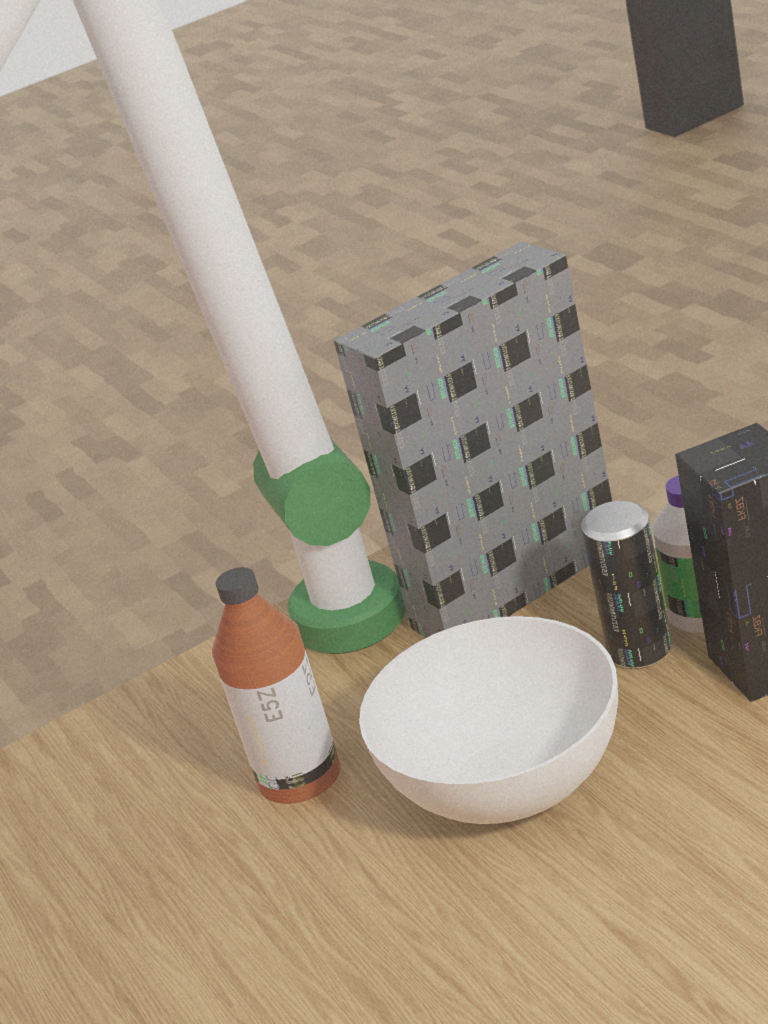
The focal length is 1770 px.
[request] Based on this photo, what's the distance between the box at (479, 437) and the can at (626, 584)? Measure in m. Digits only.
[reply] 0.17
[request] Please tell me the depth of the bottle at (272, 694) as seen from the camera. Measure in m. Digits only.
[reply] 1.34
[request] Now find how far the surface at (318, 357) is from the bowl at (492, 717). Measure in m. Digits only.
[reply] 2.19
